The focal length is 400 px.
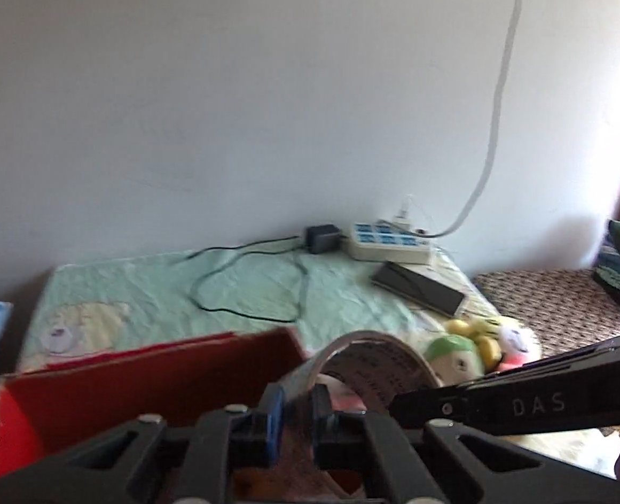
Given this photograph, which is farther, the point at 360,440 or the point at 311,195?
the point at 311,195

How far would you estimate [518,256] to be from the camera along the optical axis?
1080mm

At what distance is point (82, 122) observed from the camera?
58.1 cm

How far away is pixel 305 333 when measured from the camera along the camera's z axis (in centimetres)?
59.9

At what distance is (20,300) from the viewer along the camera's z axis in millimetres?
665

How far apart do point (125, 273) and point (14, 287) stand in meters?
0.27

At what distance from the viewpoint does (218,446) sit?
0.253 ft

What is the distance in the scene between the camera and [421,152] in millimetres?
826

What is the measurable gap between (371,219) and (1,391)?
2.480ft

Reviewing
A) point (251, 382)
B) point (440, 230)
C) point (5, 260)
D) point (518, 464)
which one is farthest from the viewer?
point (440, 230)

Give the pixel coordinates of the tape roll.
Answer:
(373, 363)

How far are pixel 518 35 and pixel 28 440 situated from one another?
1135mm

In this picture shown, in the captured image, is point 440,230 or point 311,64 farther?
point 440,230

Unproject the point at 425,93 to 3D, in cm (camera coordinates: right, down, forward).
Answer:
(23.8, -33.6, 76.3)

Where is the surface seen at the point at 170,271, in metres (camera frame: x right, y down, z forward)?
(-0.258, 0.033, 0.703)

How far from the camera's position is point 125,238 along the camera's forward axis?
70.3 centimetres

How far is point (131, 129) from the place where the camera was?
0.62 metres

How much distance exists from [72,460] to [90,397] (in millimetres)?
321
